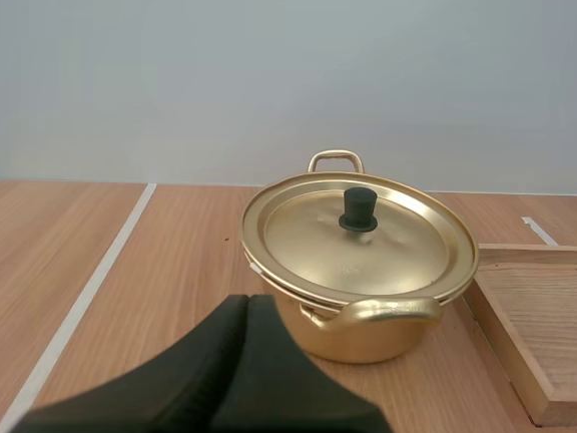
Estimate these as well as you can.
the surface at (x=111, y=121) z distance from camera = 0.444 m
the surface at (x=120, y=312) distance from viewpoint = 0.304 m
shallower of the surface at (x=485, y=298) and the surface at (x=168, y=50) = The surface at (x=485, y=298)
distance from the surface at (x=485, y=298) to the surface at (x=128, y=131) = 0.405 m
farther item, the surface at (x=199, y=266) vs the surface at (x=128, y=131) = The surface at (x=128, y=131)
